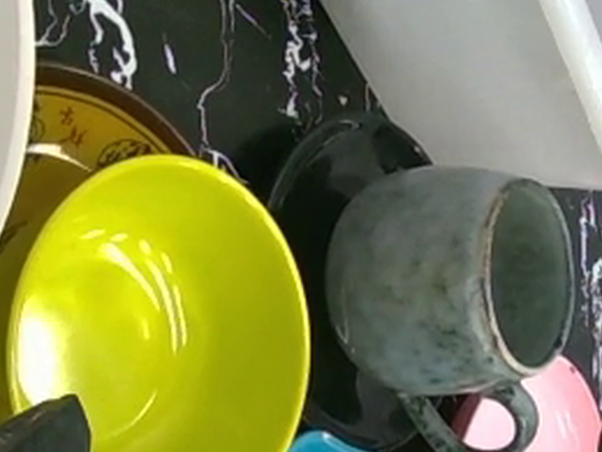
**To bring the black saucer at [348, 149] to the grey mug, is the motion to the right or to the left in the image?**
right

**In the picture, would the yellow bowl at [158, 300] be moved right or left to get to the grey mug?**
right

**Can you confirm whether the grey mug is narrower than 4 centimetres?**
No

